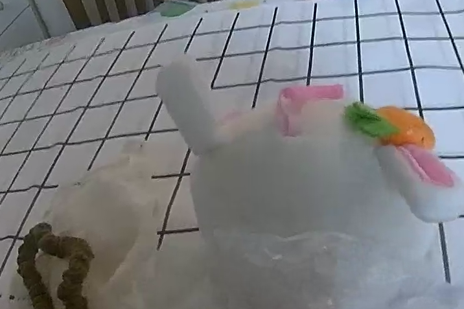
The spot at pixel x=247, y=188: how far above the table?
The spot at pixel x=247, y=188 is 7 cm above the table.
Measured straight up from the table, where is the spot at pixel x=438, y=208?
Measured up from the table, the spot at pixel x=438, y=208 is at 8 cm.
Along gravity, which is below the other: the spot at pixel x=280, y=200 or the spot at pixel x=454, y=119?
Of the spot at pixel x=280, y=200 and the spot at pixel x=454, y=119, the spot at pixel x=454, y=119 is lower.
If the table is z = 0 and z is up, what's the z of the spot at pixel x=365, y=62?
Relative to the table, the height of the spot at pixel x=365, y=62 is 0 cm.
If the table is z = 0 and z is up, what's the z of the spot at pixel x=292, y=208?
Measured up from the table, the spot at pixel x=292, y=208 is at 7 cm.
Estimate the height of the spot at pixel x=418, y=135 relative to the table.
Relative to the table, the height of the spot at pixel x=418, y=135 is 8 cm.
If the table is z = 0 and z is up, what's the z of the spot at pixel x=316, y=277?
Measured up from the table, the spot at pixel x=316, y=277 is at 7 cm.
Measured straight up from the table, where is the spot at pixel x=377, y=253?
Measured up from the table, the spot at pixel x=377, y=253 is at 5 cm.
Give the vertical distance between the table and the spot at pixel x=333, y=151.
The spot at pixel x=333, y=151 is 8 cm above the table.
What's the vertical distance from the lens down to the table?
The camera is 19 cm above the table.
